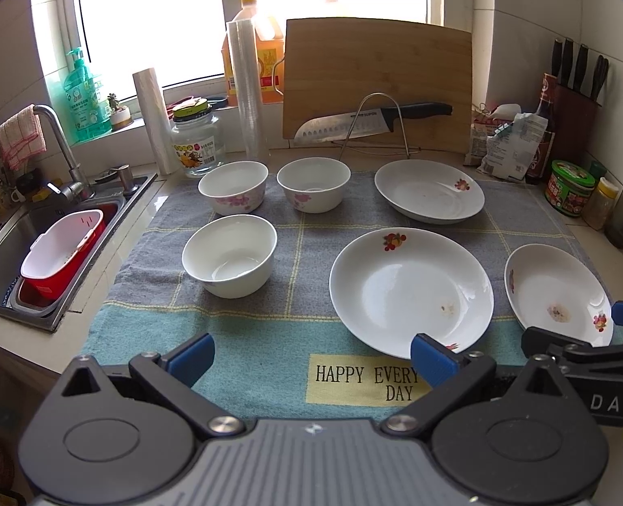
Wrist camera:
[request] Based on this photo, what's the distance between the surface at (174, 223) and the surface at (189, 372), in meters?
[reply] About 0.403 meters, straight-line.
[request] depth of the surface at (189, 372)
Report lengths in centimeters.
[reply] Its depth is about 11.1 centimeters.
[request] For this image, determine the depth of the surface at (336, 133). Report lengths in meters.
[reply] Roughly 0.519 meters.
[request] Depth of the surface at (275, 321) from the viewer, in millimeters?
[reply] Somewhere near 317 millimeters.
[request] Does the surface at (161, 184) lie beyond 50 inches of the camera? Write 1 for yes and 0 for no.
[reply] 0
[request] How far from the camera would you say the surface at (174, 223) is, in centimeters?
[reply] Its depth is about 46.1 centimeters.
